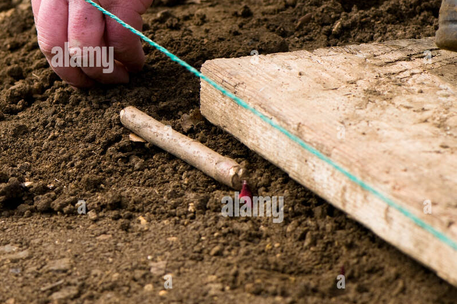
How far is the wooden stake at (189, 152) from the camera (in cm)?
116.5
